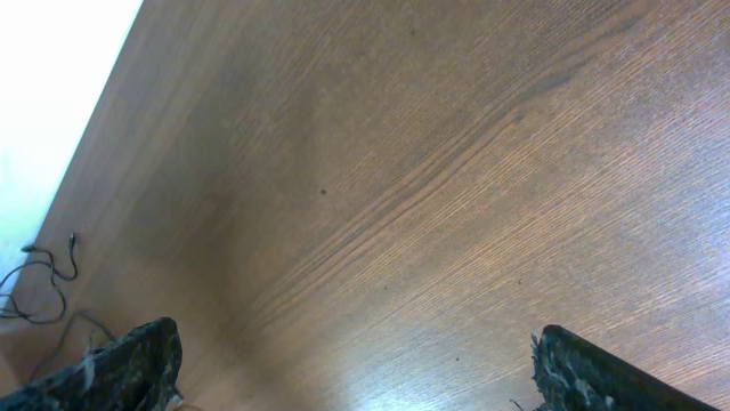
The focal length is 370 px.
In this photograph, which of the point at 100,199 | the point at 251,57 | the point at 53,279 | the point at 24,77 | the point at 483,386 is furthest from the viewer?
the point at 53,279

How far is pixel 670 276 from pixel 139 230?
0.630 m

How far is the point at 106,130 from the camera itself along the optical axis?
21.43 inches

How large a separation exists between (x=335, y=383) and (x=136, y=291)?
14.32 inches

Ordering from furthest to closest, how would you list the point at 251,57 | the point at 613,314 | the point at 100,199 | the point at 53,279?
the point at 53,279
the point at 100,199
the point at 251,57
the point at 613,314

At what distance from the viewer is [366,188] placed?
378 mm

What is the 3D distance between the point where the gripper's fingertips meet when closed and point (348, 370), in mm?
369

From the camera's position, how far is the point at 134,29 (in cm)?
48.3

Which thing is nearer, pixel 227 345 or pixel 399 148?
pixel 399 148

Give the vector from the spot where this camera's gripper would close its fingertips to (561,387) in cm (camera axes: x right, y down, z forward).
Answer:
(4.5, 0.7, -1.2)

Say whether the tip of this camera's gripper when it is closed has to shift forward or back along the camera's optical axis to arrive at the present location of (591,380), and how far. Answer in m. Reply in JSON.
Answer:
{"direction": "back", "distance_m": 0.022}

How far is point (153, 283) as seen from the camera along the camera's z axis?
0.559 meters

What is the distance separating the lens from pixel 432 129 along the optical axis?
338mm

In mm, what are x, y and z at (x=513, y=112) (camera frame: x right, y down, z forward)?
(126, -77, 307)

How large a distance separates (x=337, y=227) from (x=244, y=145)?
0.493ft

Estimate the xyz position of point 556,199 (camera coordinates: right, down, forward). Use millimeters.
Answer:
(160, -5, 305)

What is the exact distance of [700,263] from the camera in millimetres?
271

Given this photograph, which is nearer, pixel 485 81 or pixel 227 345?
pixel 485 81

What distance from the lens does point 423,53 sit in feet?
1.084

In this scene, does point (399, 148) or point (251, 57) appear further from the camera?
point (251, 57)

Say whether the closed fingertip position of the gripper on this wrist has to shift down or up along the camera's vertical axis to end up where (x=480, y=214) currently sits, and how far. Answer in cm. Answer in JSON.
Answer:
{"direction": "up", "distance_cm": 2.7}

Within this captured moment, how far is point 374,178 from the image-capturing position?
14.64 inches

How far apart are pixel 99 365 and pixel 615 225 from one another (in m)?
0.334

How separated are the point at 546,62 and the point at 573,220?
0.424 feet

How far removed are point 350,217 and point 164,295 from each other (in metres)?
0.348

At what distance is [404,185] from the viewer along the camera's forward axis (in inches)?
14.16

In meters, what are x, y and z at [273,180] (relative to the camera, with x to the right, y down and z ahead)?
(-0.102, -0.027, 0.426)
